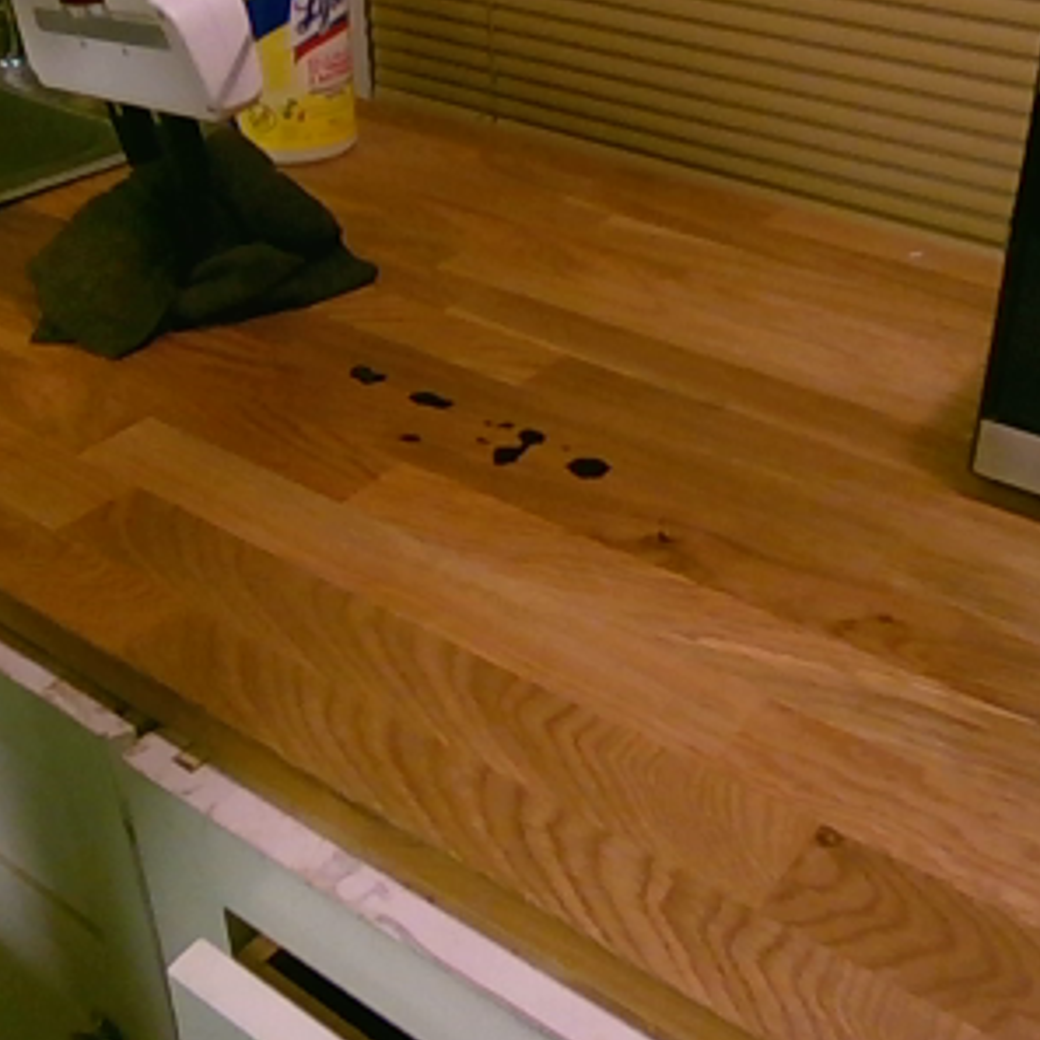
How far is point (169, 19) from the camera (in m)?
0.727
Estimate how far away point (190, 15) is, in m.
0.730
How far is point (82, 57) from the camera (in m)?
0.823
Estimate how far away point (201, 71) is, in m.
0.739
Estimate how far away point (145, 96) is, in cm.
79.5
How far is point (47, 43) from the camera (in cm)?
84.4
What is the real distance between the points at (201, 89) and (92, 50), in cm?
11.0
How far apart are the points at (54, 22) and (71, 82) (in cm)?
3.6
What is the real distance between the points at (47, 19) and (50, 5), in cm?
1.8
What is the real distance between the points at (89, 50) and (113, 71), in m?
0.023
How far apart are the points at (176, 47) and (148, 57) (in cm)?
3.5
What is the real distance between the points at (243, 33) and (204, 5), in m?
0.026
